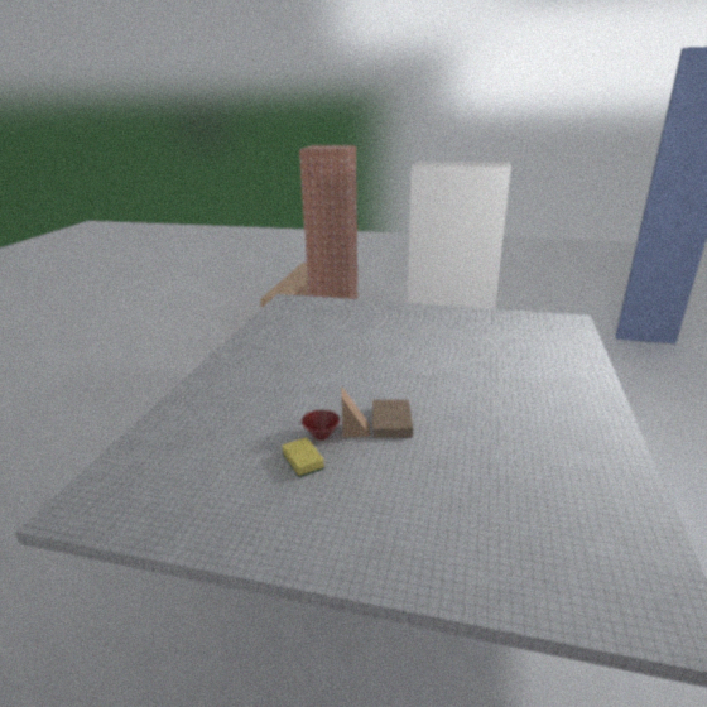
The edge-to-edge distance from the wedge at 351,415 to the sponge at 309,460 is 8.3 cm.
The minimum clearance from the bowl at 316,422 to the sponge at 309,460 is 1.4 cm.
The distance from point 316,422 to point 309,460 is 14.4 cm.
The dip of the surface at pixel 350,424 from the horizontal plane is 90 deg.
